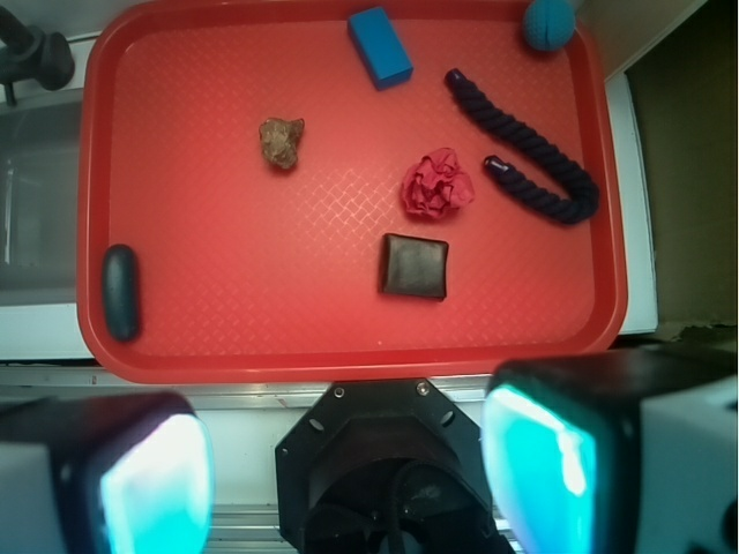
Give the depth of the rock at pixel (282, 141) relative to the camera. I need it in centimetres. Around 26.0 cm.
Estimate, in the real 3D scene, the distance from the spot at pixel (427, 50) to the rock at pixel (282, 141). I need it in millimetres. Around 146 mm.
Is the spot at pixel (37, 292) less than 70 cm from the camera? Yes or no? Yes.
